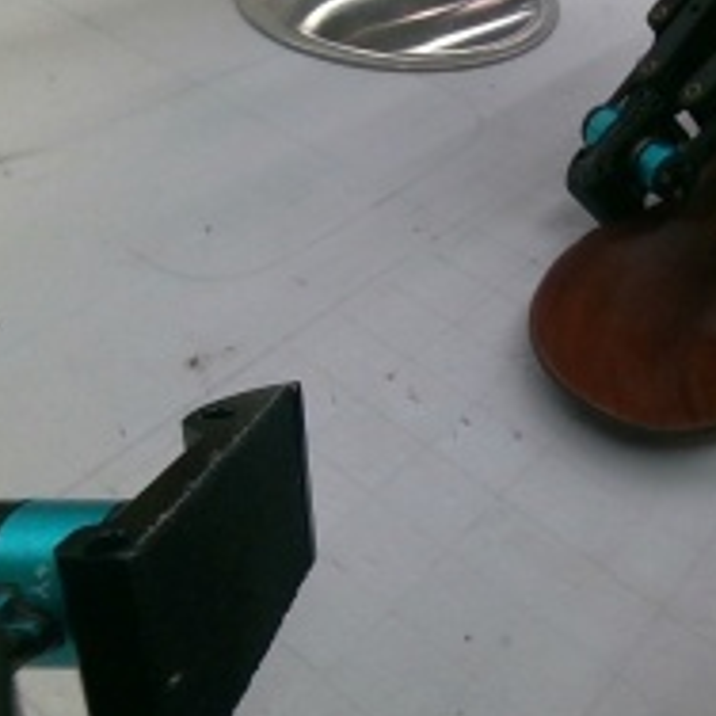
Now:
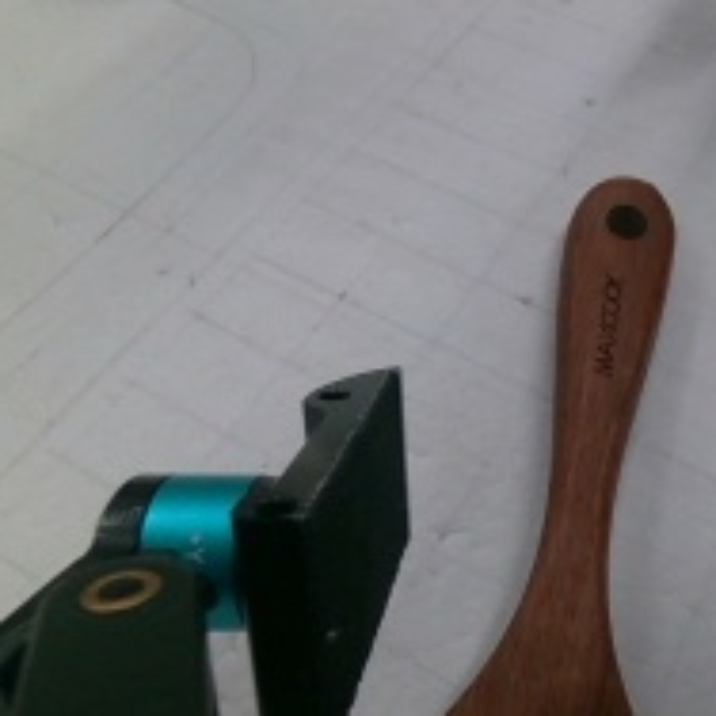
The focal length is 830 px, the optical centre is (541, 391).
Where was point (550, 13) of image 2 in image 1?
hidden
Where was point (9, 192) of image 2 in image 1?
[318, 171]
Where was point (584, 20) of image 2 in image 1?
hidden
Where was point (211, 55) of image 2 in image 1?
[451, 114]
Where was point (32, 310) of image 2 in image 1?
[331, 237]
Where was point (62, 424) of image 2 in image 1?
[350, 301]
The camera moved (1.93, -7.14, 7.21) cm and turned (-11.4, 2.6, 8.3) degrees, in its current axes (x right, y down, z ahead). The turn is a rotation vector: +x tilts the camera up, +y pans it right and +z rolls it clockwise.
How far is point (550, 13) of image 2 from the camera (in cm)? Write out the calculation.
Match in image 1: hidden, so can't triangulate
Depth ≈ 24.0 cm
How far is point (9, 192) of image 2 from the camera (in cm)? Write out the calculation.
Match in image 1: (318, 171)
Lens distortion: small
Corrected for the turn = (318, 171) rotated by (11.4, -2.6, -8.3) degrees = (214, 19)
Disparity in x = 214 − 9 = 205 px
Pixels from centre = 214 − 541 = -327 px
Depth = (focal length × move right − pixels from centre × move ahead) ÷ disparity = (830 × 1.93 − (-327) × 7.21) ÷ 205 = (1601.9 − (-2357.67)) ÷ 205 = 3959.57 ÷ 205 = 19.3 cm
